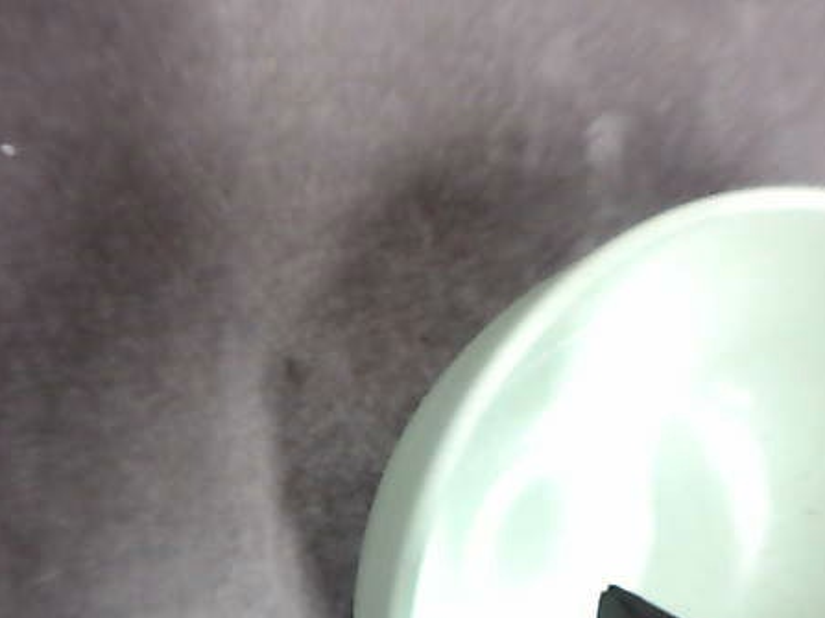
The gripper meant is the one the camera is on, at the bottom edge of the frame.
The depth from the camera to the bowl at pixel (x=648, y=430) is 17.2 centimetres.
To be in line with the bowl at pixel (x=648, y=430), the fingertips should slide 7.2 centimetres to the right.
